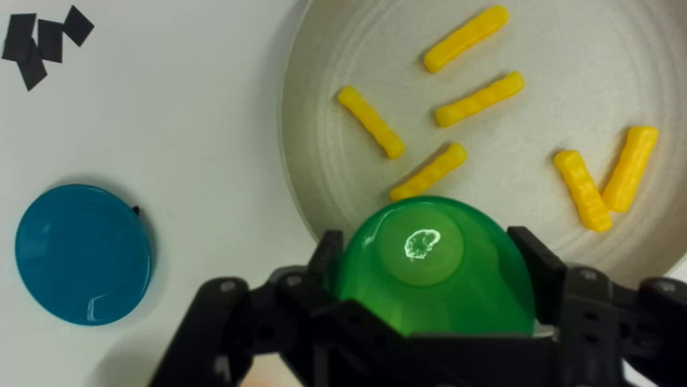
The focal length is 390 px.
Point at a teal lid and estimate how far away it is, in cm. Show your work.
Location: (83, 255)
Edges: (17, 227), (152, 282)
Size in the image = √((152 - 17)² + (282 - 227)²) = 146 px
True size ≈ 10.1 cm
Distance from the camera = focal length × true size / size in the image = 390 × 10.1 / 146 = 27.0 cm
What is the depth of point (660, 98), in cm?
23.1
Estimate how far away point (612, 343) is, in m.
0.081
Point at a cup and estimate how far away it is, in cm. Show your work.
Location: (457, 300)
Edges: (342, 265), (525, 265)
Size in the image = 525 - 342 = 183 px
True size ≈ 6.5 cm
Distance from the camera = focal length × true size / size in the image = 390 × 6.5 / 183 = 13.9 cm
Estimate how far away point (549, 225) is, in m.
0.247
